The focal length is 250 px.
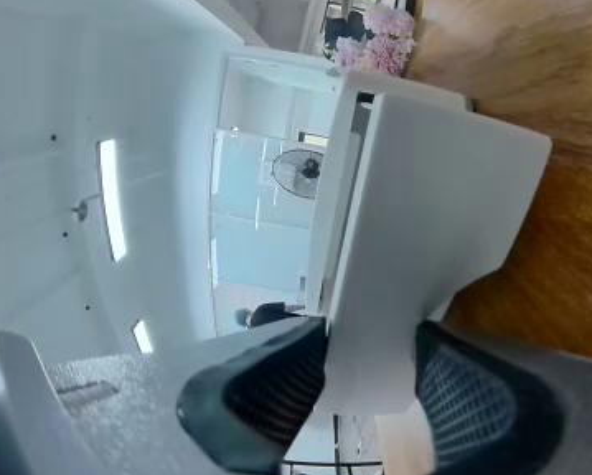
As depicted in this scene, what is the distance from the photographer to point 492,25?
87mm

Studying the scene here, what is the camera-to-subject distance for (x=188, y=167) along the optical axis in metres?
3.343

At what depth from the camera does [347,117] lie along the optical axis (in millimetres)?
126

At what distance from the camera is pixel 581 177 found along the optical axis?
0.153ft

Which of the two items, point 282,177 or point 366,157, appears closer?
point 366,157

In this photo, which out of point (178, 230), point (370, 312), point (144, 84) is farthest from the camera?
point (178, 230)

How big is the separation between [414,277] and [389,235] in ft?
0.072

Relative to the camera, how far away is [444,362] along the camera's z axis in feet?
0.237

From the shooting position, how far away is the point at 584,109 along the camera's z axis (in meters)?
0.041

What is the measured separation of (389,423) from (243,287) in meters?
3.981

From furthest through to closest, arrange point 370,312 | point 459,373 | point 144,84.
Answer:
point 144,84 > point 370,312 > point 459,373

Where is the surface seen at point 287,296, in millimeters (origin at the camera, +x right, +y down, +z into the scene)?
(-142, 904, 3945)

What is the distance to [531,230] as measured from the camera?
72 millimetres

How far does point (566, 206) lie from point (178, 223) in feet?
13.616

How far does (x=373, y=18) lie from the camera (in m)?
0.242

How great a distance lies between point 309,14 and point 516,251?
6.165 meters

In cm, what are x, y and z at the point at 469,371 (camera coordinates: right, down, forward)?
(4.8, 4.2, 5.9)

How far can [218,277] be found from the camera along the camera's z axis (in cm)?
403.9

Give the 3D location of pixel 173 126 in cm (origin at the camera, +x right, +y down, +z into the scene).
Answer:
(-168.7, -140.6, 313.7)

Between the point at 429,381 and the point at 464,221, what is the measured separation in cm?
6.4

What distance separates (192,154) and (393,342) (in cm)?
364.6

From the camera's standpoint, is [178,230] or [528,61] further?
[178,230]

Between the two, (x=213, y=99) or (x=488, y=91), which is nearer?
(x=488, y=91)
